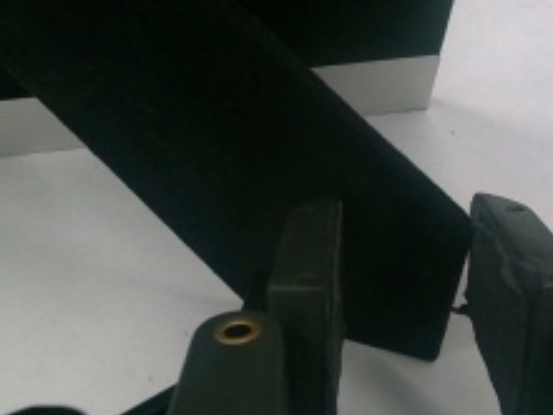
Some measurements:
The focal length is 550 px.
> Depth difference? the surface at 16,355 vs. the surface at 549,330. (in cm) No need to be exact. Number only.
8
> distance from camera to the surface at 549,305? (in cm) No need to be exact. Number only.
7
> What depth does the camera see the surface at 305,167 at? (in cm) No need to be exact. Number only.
10
